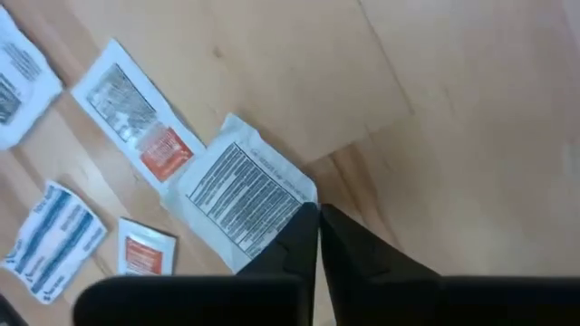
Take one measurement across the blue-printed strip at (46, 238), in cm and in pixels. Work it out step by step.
True size ~ 3.9 cm
Endpoints: (24, 222), (80, 265)
Size in pixels = sqrt((80 - 24)**2 + (265 - 222)**2) = 71 px
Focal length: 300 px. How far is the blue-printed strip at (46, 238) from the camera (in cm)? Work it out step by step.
Depth = focal length * true size / size in pixels = 300 * 3.9 / 71 = 16.5 cm
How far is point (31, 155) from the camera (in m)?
0.143
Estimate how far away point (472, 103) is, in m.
0.085
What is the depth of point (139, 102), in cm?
11.6
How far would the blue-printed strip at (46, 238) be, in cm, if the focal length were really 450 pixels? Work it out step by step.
Depth = focal length * true size / size in pixels = 450 * 3.9 / 71 = 24.7 cm
